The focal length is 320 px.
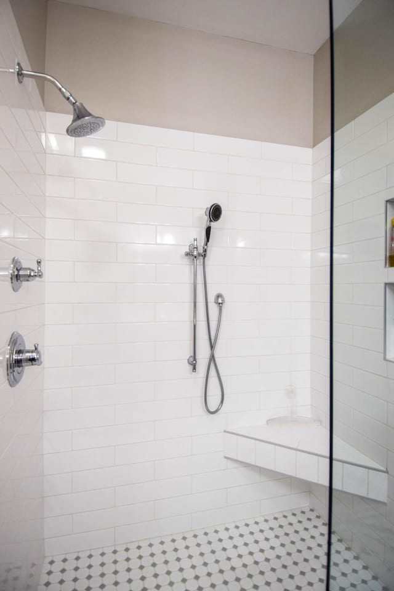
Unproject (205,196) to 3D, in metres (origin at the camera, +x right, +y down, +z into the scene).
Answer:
(0.05, -0.56, 1.80)

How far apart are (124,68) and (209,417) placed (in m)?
1.97

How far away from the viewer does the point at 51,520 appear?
5.20ft

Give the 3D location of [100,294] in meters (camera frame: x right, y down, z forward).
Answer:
(-0.51, 0.00, 1.65)

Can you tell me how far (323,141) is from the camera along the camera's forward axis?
1.90 metres

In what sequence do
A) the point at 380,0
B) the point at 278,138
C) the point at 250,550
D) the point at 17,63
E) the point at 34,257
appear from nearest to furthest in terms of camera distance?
the point at 380,0
the point at 17,63
the point at 34,257
the point at 250,550
the point at 278,138

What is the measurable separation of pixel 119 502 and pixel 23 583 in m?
0.57

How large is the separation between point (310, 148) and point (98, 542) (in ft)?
8.35

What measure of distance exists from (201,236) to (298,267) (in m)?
0.65

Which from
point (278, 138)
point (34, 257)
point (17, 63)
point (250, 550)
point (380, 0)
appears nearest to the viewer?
point (380, 0)

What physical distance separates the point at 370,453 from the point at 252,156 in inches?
65.0

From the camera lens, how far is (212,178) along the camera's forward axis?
181cm

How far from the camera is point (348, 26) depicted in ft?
2.62

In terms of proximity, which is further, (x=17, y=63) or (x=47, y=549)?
(x=47, y=549)

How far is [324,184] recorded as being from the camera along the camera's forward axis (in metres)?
1.88

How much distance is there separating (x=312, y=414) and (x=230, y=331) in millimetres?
760

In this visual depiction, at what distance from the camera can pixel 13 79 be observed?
1.06 m

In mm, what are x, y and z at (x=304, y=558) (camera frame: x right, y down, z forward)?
(536, 1310, 1580)

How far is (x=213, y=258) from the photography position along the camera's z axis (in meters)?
1.81

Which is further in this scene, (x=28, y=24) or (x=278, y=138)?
(x=278, y=138)

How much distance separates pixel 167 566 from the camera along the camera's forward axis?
60.4 inches

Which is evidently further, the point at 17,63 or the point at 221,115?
the point at 221,115

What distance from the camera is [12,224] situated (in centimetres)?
104
